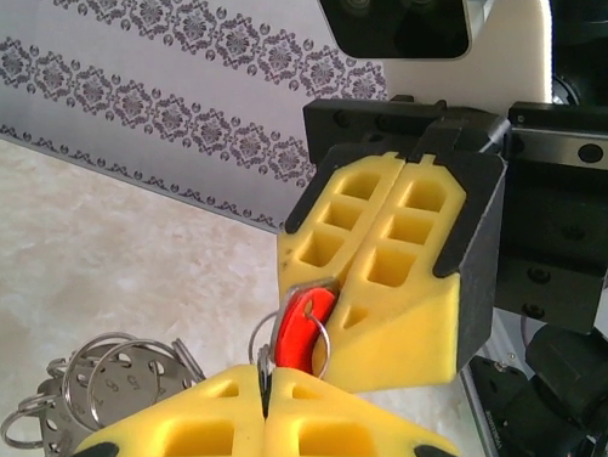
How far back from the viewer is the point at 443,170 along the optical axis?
0.130 m

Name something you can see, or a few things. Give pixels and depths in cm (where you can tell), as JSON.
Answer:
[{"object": "key", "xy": [304, 328], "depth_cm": 10.9}, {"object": "keyring", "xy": [107, 390]}]

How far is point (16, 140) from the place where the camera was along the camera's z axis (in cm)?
66.5

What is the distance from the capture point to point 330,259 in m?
0.132

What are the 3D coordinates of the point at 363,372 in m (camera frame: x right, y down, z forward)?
(0.014, 0.034, 0.116)

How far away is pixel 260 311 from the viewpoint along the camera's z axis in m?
0.515

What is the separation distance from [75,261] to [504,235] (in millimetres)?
432

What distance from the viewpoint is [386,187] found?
133 millimetres

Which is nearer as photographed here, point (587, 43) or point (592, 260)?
point (592, 260)

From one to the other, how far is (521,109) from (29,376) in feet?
1.232

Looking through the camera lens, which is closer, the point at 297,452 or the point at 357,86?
the point at 297,452

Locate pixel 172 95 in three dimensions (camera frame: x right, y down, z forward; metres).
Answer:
(-0.184, -0.187, 0.655)

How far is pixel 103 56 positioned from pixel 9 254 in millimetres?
322

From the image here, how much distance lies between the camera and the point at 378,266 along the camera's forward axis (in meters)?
0.123

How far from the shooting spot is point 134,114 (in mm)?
671

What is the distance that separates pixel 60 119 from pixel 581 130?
70.8 cm

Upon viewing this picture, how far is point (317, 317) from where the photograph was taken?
113mm

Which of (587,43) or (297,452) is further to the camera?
(587,43)
